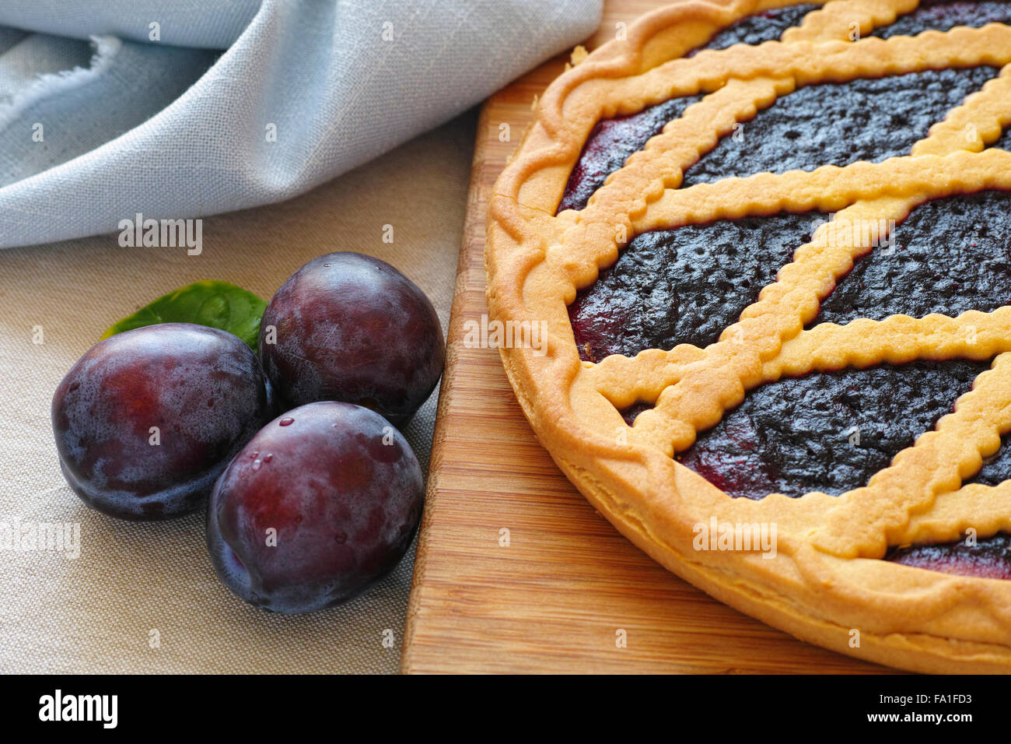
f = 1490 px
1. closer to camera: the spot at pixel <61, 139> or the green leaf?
the green leaf
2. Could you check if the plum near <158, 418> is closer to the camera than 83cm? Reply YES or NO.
YES
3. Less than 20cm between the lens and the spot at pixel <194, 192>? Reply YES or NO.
NO
